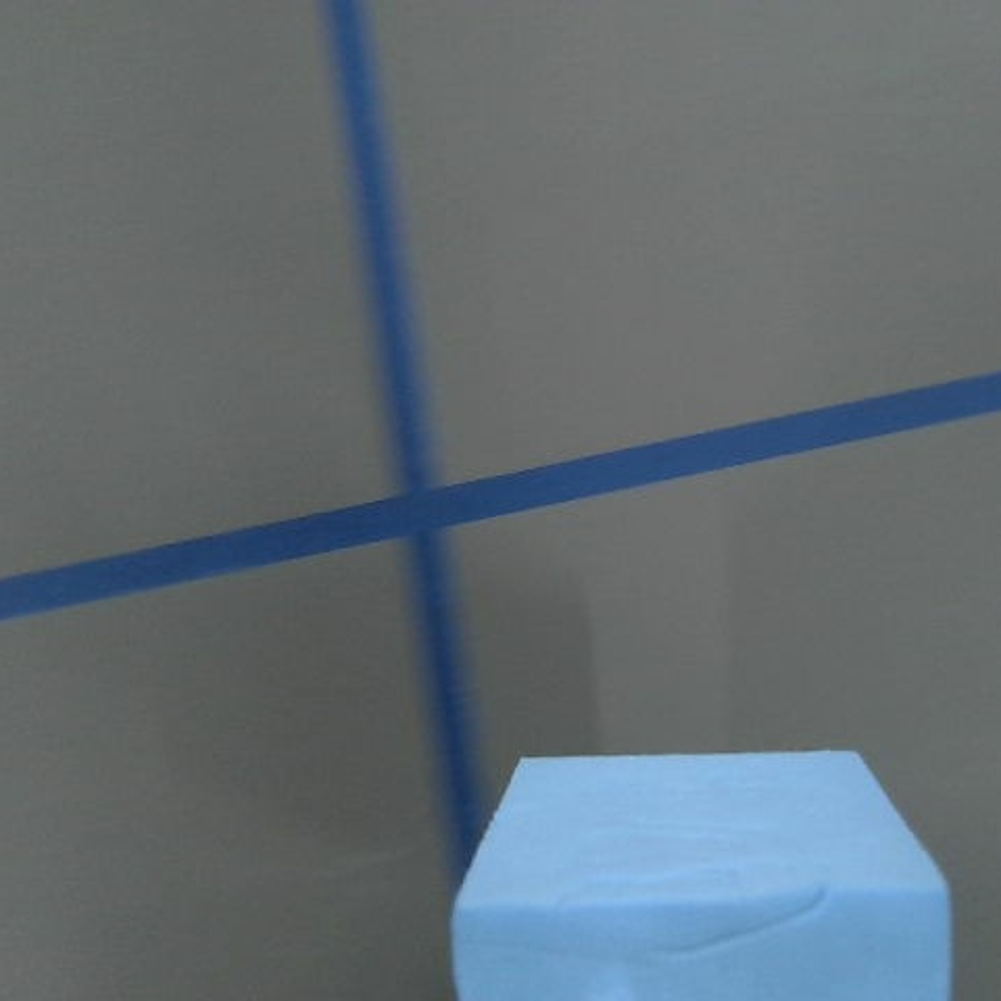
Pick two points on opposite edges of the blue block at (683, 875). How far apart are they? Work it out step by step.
Actual span ≈ 6.3 cm
Edge pixels: (468, 875), (941, 875)
Apparent span = 941 − 468 = 473 px
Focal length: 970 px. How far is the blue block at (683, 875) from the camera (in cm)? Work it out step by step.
Distance from the camera = focal length × actual span ÷ apparent span = 970 × 6.3 ÷ 473 = 12.9 cm
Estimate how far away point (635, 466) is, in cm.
24.3
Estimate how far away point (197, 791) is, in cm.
23.5
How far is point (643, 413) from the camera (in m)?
0.243
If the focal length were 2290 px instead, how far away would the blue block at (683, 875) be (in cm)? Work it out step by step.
Distance from the camera = focal length × actual span ÷ apparent span = 2290 × 6.3 ÷ 473 = 30.5 cm
